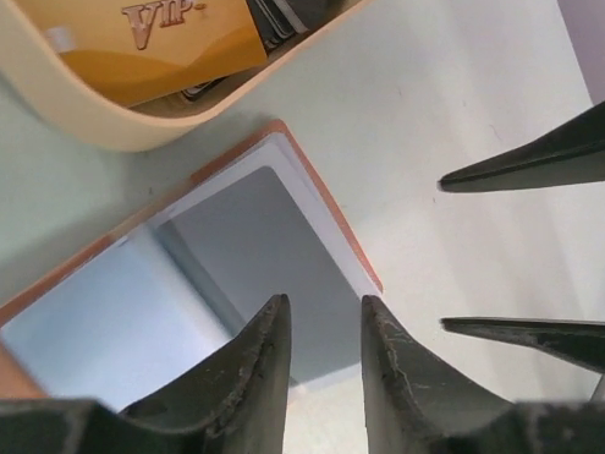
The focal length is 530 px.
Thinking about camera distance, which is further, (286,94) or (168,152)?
(286,94)

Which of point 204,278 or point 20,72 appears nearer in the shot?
point 20,72

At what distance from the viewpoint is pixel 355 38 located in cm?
30.0

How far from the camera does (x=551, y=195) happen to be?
426 millimetres

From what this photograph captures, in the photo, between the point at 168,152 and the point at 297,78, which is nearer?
the point at 168,152

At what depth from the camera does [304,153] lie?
26.2 centimetres

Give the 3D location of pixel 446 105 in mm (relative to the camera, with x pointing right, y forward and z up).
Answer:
(97, 349, 81)

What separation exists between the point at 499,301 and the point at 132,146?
26.5cm

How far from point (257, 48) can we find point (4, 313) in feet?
0.45

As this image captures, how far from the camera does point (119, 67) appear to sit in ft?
0.64

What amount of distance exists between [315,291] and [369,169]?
119 mm

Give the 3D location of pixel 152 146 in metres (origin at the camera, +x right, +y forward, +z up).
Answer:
(-0.054, 0.193, 0.029)

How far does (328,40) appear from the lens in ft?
0.94

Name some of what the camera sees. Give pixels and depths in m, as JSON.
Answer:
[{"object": "beige tray", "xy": [54, 107], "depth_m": 0.171}, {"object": "orange-yellow VIP card", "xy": [127, 21], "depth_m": 0.197}]

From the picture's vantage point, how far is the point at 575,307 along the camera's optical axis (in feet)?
1.39

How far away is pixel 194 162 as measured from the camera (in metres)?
0.22

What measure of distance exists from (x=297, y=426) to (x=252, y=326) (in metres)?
0.13

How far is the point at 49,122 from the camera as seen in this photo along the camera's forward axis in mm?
188
